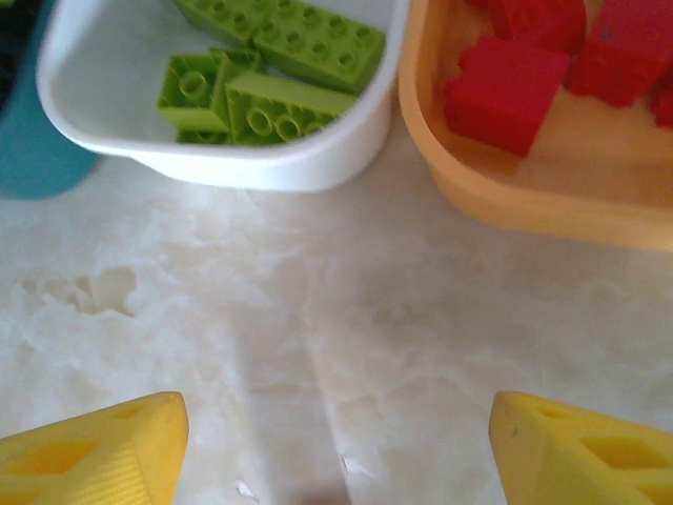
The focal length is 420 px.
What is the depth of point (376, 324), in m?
0.193
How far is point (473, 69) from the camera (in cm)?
17.3
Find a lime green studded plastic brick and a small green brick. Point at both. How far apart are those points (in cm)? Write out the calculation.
Lime green studded plastic brick: pixel (313, 44), depth ≈ 20.4 cm
Small green brick: pixel (192, 99), depth ≈ 19.8 cm
Offset in the image plane ≈ 6.5 cm
Depth offset = 20.4 − 19.8 = 0.6 cm
Total distance = √(offset in the image plane² + depth offset²) = √(6.5² + 0.6²) = 6.5 cm
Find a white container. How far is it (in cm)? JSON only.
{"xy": [106, 47], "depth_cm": 21.1}
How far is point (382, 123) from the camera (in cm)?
17.4
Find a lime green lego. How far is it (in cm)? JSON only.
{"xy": [232, 21], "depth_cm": 21.8}
